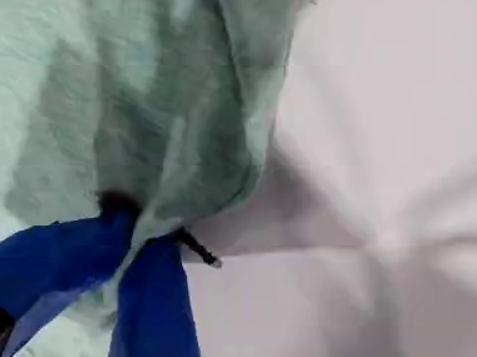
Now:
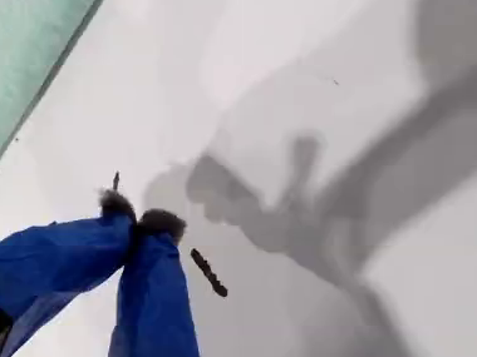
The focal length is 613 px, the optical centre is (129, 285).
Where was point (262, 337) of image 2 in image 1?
[267, 304]
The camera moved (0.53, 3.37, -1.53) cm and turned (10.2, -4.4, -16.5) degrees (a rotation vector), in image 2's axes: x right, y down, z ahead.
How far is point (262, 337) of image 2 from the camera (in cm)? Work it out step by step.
Same point in image 1: (267, 304)
Lens distortion: small
Without the rotation = (267, 304) rotated by (-10.2, 4.4, 16.5) degrees = (294, 463)
Parallax in y = 463 - 337 = 126 px
Pixels from centre = 463 - 285 = 178 px
Depth = (focal length * move down - pixels from centre * move ahead) / parallax = (613 * 3.37 - 178 * (-1.53)) / 126 = (2065.81 - (-272.34)) / 126 = 2338.15 / 126 = 18.6 cm
